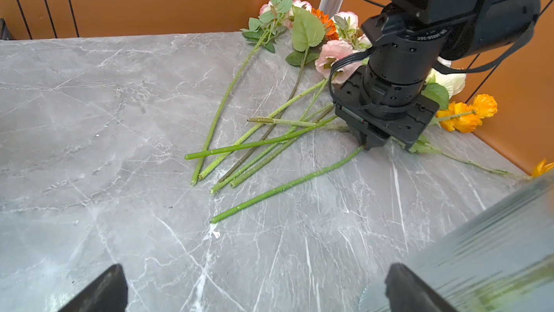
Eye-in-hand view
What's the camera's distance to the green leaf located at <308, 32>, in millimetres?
553 millimeters
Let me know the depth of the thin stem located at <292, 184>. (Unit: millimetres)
310 millimeters
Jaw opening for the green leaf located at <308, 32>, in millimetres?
68 millimeters
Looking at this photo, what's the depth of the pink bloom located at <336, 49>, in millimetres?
438 millimeters
